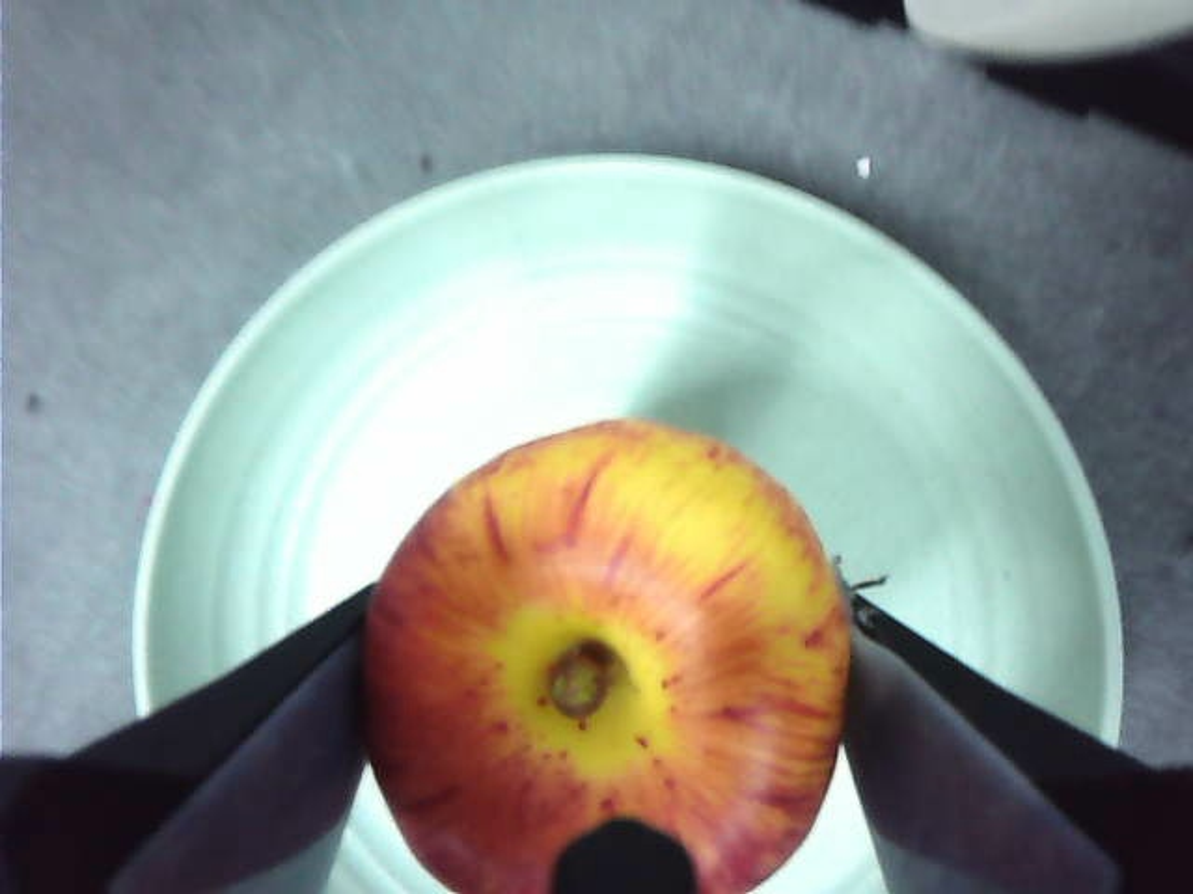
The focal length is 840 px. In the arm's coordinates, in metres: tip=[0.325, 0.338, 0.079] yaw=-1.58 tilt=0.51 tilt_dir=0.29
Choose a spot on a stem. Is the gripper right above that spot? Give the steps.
Stem: at (580, 682)
Going straight down, the gripper lands at: (610, 606)
Error right in the image ≈ 0.001 m
Error up in the image ≈ -0.007 m
Image right, in the arm's axes = (cos(yaw), sin(yaw)) = (cos(-1.58), sin(-1.58)) = (-0.009, -1.000)
Image up, in the arm's axes = (-sin(yaw), cos(yaw)) = (1.000, -0.009)
Move = error right · image right + error up · image up = 0.001 · (-0.009, -1.000) + (-0.007) · (1.000, -0.009) = (-0.007, -0.001) m
New position = tip + move = (0.325, 0.338) + (-0.007, -0.001) = (0.318, 0.337) m
Distance to move = √((-0.007)² + (-0.001)²) = 0.007 m
Lined up (within 0.02 m)? 0.007 < 0.02, so yes
